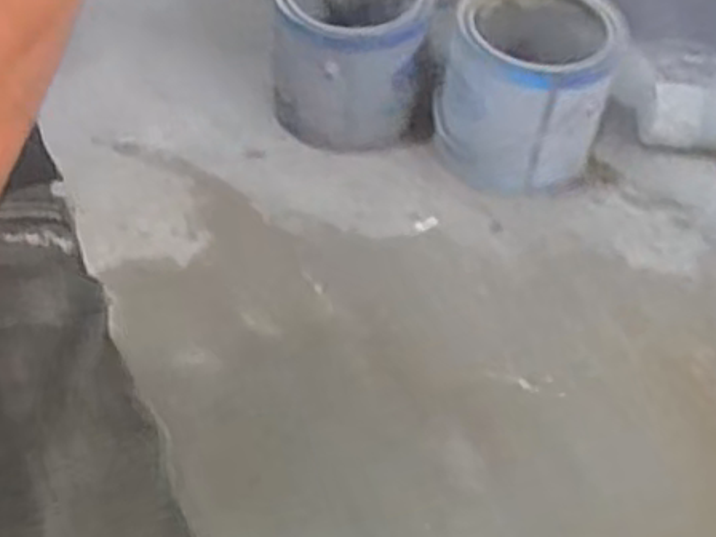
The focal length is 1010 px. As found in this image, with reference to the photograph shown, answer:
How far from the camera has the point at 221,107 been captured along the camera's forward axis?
1066 mm

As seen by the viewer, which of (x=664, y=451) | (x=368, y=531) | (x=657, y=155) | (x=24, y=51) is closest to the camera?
(x=24, y=51)

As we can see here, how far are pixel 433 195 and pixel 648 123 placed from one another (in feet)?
0.768

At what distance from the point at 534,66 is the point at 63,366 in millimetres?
616

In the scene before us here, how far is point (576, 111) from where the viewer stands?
37.25 inches

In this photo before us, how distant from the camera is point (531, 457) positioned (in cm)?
82.1

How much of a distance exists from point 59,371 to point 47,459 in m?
0.052

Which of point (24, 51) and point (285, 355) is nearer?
point (24, 51)

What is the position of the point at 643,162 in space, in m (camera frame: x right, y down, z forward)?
(0.291, -0.109, 1.057)

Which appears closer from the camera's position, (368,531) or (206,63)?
(368,531)

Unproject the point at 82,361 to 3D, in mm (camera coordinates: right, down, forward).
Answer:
(-118, 40, 426)

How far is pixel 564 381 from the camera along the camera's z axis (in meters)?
0.866

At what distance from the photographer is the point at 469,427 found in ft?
2.730

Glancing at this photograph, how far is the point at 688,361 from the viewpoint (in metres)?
0.896

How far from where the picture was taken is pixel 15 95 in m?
0.398

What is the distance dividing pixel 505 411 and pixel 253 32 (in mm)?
493

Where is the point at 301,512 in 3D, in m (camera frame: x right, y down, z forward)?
(-0.044, 0.186, 0.770)

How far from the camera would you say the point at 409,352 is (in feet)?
2.879

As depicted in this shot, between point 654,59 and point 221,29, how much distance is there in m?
0.472

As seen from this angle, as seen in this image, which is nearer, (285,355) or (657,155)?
(285,355)

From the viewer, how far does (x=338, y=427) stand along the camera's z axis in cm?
82.4

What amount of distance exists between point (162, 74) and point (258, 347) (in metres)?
0.364

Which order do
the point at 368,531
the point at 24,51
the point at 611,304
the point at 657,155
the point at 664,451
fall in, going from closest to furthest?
the point at 24,51 < the point at 368,531 < the point at 664,451 < the point at 611,304 < the point at 657,155
